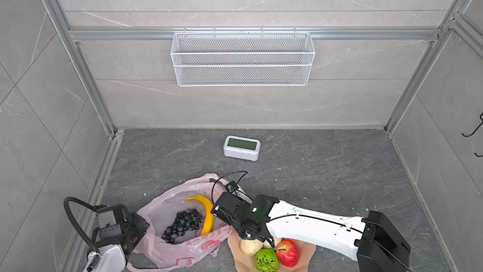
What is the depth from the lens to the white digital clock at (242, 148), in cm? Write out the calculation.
Edges: (223, 145), (261, 150)
Physical span: about 14.7 cm
Span in the image = sqrt((261 - 223)^2 + (150 - 145)^2) = 38 px
Focal length: about 290 px
Distance from the camera = focal length * physical span / span in the image = 290 * 14.7 / 38 = 112.2 cm
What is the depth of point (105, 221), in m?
0.691
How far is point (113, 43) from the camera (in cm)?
98.5
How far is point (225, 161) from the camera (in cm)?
112.0
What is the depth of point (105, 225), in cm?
69.0
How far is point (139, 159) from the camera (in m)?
1.134
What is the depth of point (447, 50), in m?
0.955
